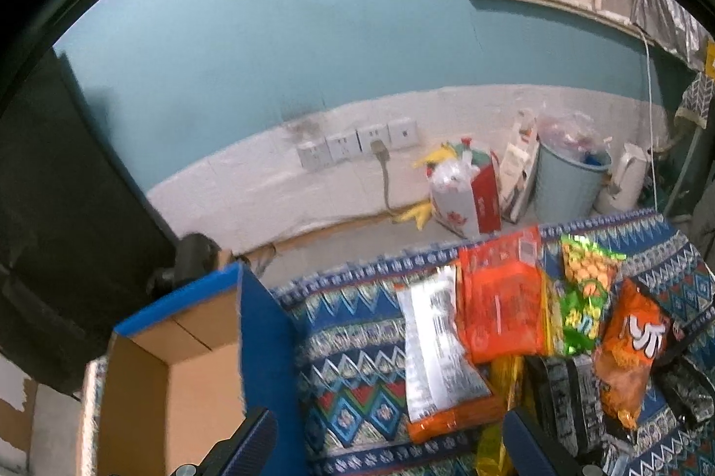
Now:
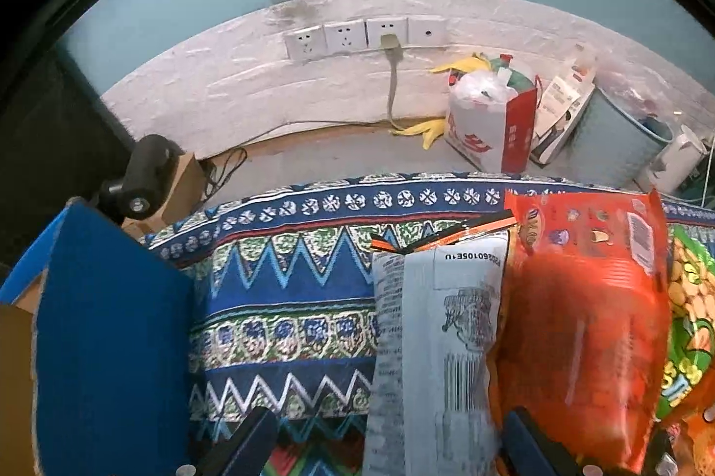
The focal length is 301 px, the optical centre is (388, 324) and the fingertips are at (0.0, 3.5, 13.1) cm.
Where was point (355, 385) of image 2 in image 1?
[396, 354]
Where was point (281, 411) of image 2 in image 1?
[359, 371]
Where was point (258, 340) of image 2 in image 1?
[343, 339]
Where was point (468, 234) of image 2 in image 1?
[438, 272]
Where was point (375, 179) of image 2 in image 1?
[390, 256]
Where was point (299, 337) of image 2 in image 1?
[364, 335]
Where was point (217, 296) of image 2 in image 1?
[315, 322]
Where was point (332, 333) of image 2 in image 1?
[381, 332]
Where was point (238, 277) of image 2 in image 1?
[327, 311]
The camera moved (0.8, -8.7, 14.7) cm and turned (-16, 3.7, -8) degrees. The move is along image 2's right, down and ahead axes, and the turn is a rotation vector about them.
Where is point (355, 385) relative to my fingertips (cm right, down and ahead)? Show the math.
In image 1: (396, 354)
Lens distortion: small
Without the rotation = (396, 354) rotated by (16, -3.7, 8) degrees = (378, 269)
Disparity in y = 269 - 385 = -116 px
Pixels from centre = 269 - 324 = -55 px
Depth = (focal length * move down - pixels from centre * move ahead) / disparity = (301 * (-8.7) - (-55) * 14.7) / (-116) = (-2618.7 - (-808.5)) / (-116) = -1810.2 / (-116) = 15.6 cm
Right of the camera = (x - centre x) * depth / focal length = (355 - 388) * 15.6 / 301 = -1.7 cm
Down from the camera = (y - centre y) * depth / focal length = (385 - 324) * 15.6 / 301 = 3.2 cm
Offset = (right, down, depth) - fingertips = (-1.7, 3.2, 15.6) - (0.0, 3.5, 13.1) = (-1.7, -0.3, 2.5) cm
Would the fingertips close on that exact spot? no
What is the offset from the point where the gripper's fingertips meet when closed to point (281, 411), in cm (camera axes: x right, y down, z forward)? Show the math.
In image 1: (359, 371)
Lens distortion: small
Without the rotation = (359, 371) rotated by (16, -3.7, 8) degrees = (339, 281)
Disparity in y = 281 - 411 = -130 px
Pixels from centre = 281 - 324 = -43 px
Depth = (focal length * move down - pixels from centre * move ahead) / disparity = (301 * (-8.7) - (-43) * 14.7) / (-130) = (-2618.7 - (-632.1)) / (-130) = -1986.6 / (-130) = 15.3 cm
Right of the camera: about -5.9 cm
Down from the camera: about 4.7 cm
Offset = (right, down, depth) - fingertips = (-5.9, 4.7, 15.3) - (0.0, 3.5, 13.1) = (-5.9, 1.2, 2.2) cm
Would the fingertips close on that exact spot? no
